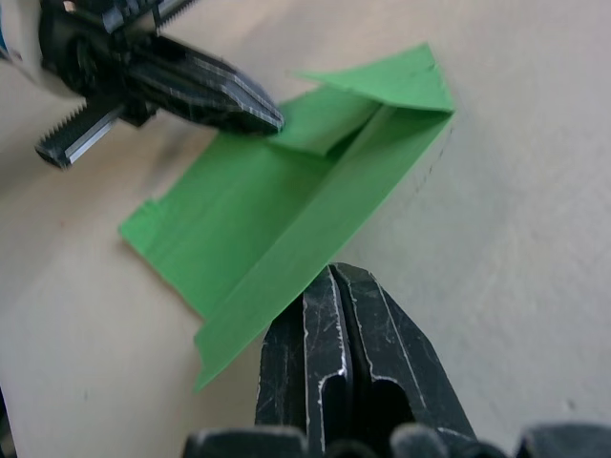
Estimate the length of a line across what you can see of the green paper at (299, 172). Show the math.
Real span ≈ 13.2 cm
Edges: (178, 290), (427, 48)
Span in the image = √((427 − 178)² + (290 − 48)²) = 347 px
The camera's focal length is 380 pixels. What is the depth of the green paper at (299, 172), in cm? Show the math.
Distance from the camera = focal length × real span ÷ span in the image = 380 × 13.2 ÷ 347 = 14.5 cm
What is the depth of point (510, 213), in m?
0.10
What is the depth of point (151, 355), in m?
0.14
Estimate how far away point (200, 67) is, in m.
0.15
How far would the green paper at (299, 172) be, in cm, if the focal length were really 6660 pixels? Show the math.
Distance from the camera = focal length × real span ÷ span in the image = 6660 × 13.2 ÷ 347 = 253.3 cm
